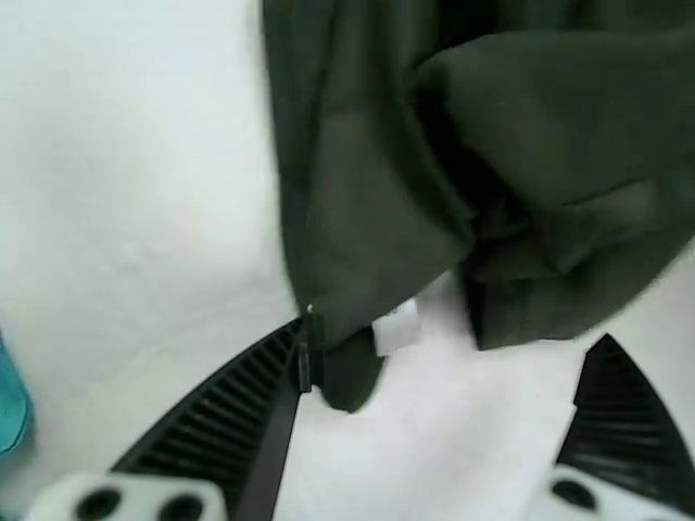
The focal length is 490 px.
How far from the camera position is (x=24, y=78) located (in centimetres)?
18.2

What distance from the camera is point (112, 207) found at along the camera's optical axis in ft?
0.604

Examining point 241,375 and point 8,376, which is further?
point 8,376

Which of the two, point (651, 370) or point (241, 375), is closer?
point (241, 375)

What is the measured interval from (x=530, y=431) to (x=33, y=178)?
20.5 centimetres

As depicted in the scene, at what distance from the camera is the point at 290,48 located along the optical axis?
6.31 inches

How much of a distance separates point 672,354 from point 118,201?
0.198 m

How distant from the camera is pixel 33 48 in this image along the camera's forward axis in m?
0.180

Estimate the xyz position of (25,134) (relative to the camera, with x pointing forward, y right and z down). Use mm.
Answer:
(186, -122, -48)

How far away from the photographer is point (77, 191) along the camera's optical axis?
0.609ft

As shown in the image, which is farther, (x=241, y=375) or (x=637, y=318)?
(x=637, y=318)

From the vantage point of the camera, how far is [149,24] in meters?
0.171

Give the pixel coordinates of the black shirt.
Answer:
[456, 185]

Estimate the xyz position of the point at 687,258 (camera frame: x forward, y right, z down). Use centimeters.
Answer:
(15.3, 10.6, -0.1)

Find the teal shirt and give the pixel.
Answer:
(10, 404)

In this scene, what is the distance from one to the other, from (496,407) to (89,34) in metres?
0.195

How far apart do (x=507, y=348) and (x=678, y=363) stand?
53 millimetres

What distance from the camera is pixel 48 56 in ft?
0.589

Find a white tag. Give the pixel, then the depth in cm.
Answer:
(397, 326), 15.3 cm

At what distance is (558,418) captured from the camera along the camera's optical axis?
166 mm
